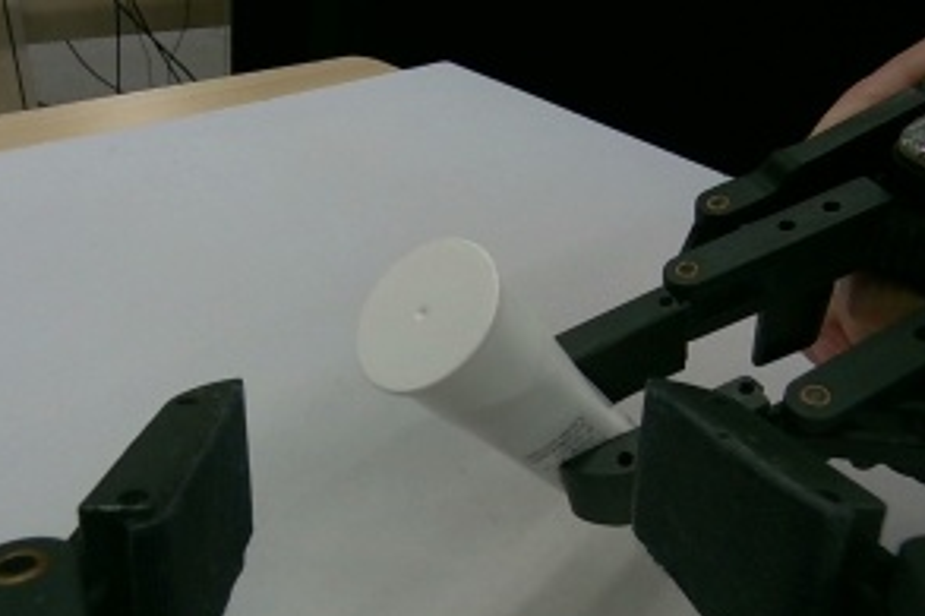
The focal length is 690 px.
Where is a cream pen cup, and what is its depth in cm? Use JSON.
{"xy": [456, 349], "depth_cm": 9.8}
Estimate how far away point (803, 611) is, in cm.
6.7
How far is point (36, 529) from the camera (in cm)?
19.4
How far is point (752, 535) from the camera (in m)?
0.073
